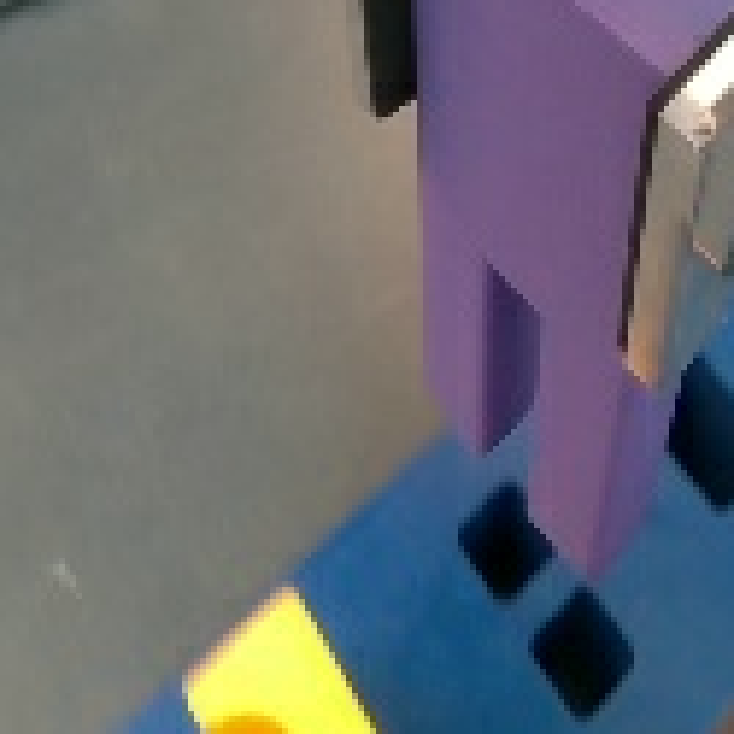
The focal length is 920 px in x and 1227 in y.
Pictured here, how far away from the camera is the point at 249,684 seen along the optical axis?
0.20 m

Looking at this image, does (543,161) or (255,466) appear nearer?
(543,161)

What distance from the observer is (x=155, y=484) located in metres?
0.34

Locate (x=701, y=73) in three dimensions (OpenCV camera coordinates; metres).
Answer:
(0.043, -0.028, 0.112)

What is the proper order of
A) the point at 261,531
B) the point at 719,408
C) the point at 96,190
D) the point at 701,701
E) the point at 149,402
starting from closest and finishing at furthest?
the point at 701,701
the point at 719,408
the point at 261,531
the point at 149,402
the point at 96,190

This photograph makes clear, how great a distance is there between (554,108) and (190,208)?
10.91 inches

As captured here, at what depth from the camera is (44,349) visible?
1.199 feet

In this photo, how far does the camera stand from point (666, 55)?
11.2cm

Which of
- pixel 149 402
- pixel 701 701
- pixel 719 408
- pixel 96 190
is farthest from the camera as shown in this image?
pixel 96 190

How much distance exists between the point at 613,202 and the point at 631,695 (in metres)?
0.15

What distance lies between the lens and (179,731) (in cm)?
25.1

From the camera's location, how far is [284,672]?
0.666 ft

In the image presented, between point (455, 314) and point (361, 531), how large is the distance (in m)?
0.10

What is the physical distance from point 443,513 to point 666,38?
17.0cm

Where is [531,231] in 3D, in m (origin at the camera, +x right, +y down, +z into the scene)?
(0.027, -0.017, 0.150)

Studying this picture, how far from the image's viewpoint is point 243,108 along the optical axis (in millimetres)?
411

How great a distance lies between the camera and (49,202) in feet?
1.30

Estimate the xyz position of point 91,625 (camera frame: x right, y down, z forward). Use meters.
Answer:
(-0.090, 0.065, 0.319)

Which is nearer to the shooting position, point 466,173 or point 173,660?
point 466,173

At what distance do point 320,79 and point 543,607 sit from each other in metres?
0.23

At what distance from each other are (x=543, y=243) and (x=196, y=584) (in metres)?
0.21

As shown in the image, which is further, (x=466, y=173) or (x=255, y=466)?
(x=255, y=466)

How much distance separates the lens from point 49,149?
40.7cm
